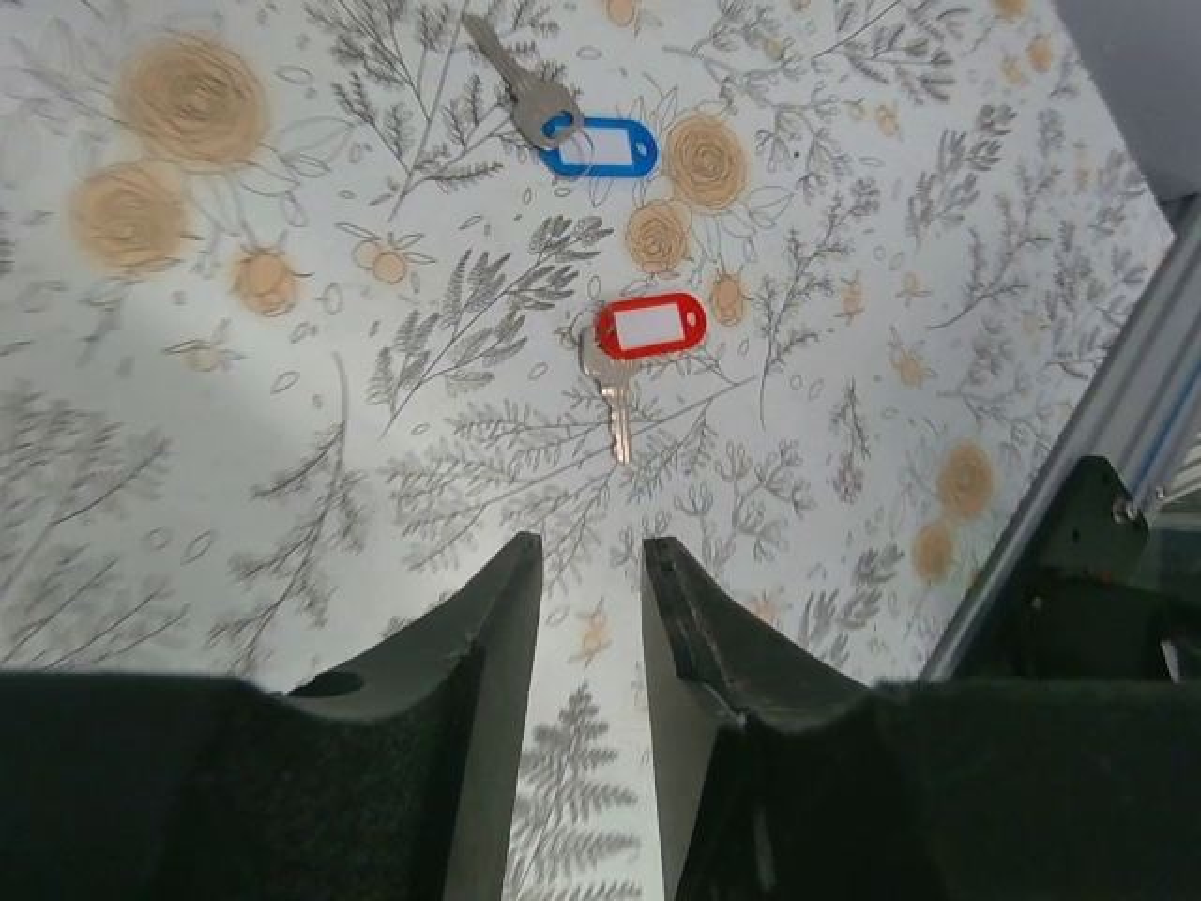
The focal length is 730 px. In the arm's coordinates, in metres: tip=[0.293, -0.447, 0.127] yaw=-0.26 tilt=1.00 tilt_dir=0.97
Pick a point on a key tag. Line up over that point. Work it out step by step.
Key tag: pixel (610, 149)
Spot straight below the gripper: (438, 525)
Error right in the image ≈ 0.062 m
Error up in the image ≈ 0.141 m
Image right, in the arm's axes = (cos(yaw), sin(yaw)) = (cos(-0.26), sin(-0.26)) = (0.966, -0.257)
Image up, in the arm's axes = (-sin(yaw), cos(yaw)) = (0.257, 0.966)
Move = error right · image right + error up · image up = 0.062 · (0.966, -0.257) + 0.141 · (0.257, 0.966) = (0.096, 0.120) m
Goal = tip + move = (0.293, -0.447) + (0.096, 0.120) = (0.389, -0.327) m
Distance to move = √(0.096² + 0.120²) = 0.154 m
Lined up before the move (within 0.02 m)? 0.154 ≥ 0.02, so no
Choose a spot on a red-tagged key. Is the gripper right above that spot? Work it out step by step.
Red-tagged key: pixel (648, 327)
Spot straight below the gripper: (438, 525)
Error right in the image ≈ 0.079 m
Error up in the image ≈ 0.075 m
Image right, in the arm's axes = (cos(yaw), sin(yaw)) = (cos(-0.26), sin(-0.26)) = (0.966, -0.257)
Image up, in the arm's axes = (-sin(yaw), cos(yaw)) = (0.257, 0.966)
Move = error right · image right + error up · image up = 0.079 · (0.966, -0.257) + 0.075 · (0.257, 0.966) = (0.096, 0.052) m
Goal = tip + move = (0.293, -0.447) + (0.096, 0.052) = (0.389, -0.395) m
Distance to move = √(0.096² + 0.052²) = 0.109 m
Lined up (within 0.02 m)? 0.109 ≥ 0.02, so no
